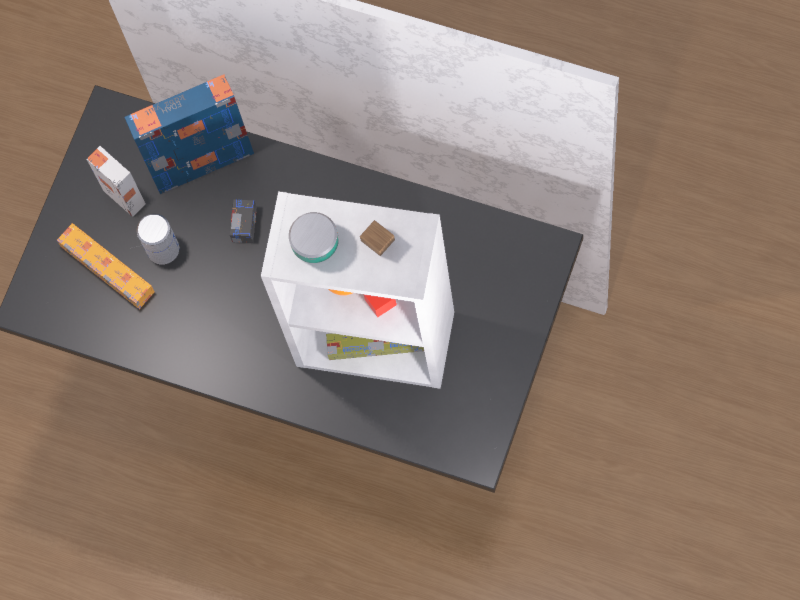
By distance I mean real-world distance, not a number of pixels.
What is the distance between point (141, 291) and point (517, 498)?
123.3 centimetres

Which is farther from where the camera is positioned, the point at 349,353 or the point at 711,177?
the point at 711,177

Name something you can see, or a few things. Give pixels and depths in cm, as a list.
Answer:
- box [190, 134]: 436.1 cm

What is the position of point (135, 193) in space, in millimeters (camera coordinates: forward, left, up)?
(4471, 527, 212)

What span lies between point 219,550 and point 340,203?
156.9 cm

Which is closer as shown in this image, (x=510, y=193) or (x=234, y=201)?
(x=234, y=201)

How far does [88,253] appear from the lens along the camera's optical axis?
4.48m

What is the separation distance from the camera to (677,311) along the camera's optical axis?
5380 mm

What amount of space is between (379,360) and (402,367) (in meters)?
0.05

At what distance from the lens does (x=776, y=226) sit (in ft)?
17.82

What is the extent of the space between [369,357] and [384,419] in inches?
4.96

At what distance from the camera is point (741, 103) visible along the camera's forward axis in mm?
5540

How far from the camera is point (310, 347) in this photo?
440.6cm

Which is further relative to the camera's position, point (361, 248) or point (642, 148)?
point (642, 148)

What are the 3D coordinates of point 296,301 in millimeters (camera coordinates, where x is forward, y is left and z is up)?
(4161, 192, -3)

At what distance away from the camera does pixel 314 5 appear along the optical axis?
4.25 meters

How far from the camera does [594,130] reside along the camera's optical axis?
14.269 ft

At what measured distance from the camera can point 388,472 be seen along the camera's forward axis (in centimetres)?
530.4
